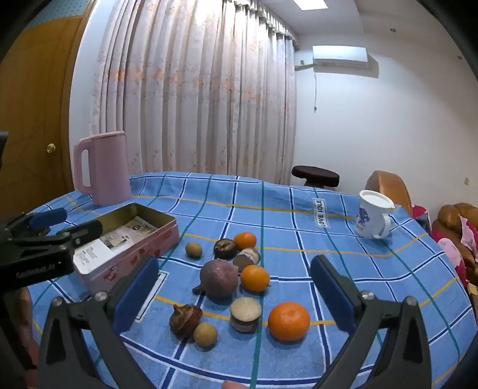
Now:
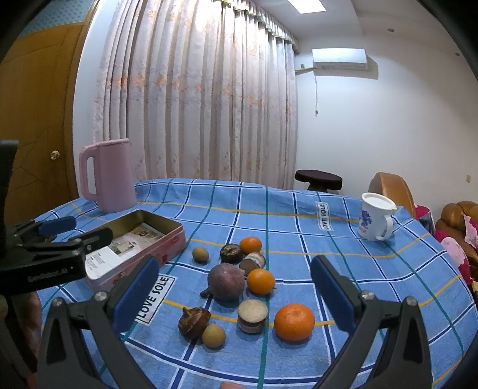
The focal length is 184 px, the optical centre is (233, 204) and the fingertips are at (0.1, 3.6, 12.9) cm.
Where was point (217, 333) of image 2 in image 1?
[209, 332]
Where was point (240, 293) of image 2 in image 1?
[233, 290]
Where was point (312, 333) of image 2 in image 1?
[306, 333]
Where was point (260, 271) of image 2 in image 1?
[254, 268]
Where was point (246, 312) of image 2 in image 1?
[239, 310]
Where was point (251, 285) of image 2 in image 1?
[245, 282]
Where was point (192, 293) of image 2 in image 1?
[184, 290]
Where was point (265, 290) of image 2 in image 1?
[259, 287]
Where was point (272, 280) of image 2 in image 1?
[266, 277]
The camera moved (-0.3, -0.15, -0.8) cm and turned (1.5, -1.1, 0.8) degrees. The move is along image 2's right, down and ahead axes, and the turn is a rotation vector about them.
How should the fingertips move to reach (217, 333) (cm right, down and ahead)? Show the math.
Match in image 1: (209, 332)
Lens distortion: too large to triangulate
Estimated depth: about 15.4 cm
Right of the camera: about -1.6 cm
Down from the camera: about 13.2 cm
From the fingertips = (right, down, depth) - fingertips = (-1.6, 13.2, 15.4) - (0.1, 3.6, 12.9) = (-1.7, 9.6, 2.5) cm
If I closed now, would that point be between the fingertips? no
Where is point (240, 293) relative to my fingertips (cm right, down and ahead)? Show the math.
Match in image 1: (233, 290)
Lens distortion: small
Without the rotation = (233, 290) rotated by (-1.5, 1.1, -0.8) degrees = (238, 296)
Shift in y = 296 - 293 = 3 px, too small to triangulate
Estimated depth: about 21.2 cm
Right of the camera: about 0.9 cm
Down from the camera: about 11.1 cm
From the fingertips = (right, down, depth) - fingertips = (0.9, 11.1, 21.2) - (0.1, 3.6, 12.9) = (0.8, 7.5, 8.3) cm
If I closed now, would that point be between the fingertips? no
